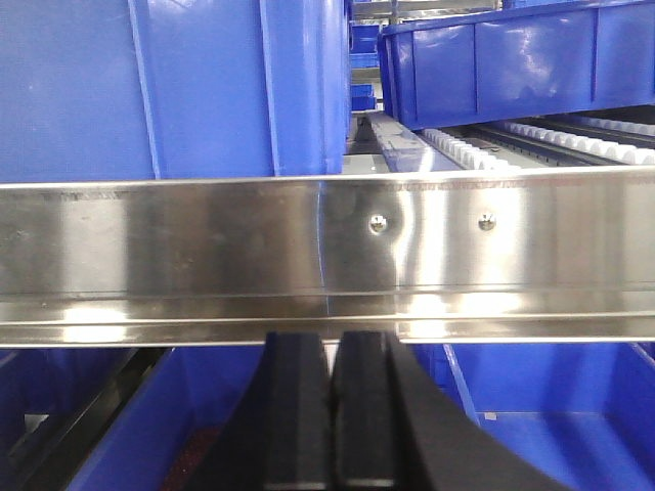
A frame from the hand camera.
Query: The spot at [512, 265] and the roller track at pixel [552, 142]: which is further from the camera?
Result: roller track at pixel [552, 142]
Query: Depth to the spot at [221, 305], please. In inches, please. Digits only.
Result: 11.4
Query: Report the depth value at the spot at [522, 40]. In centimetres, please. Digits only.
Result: 81.0
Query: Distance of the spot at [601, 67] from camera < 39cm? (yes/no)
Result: no
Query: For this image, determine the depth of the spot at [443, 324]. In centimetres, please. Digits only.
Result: 29.0
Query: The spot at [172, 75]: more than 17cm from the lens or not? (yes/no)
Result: yes
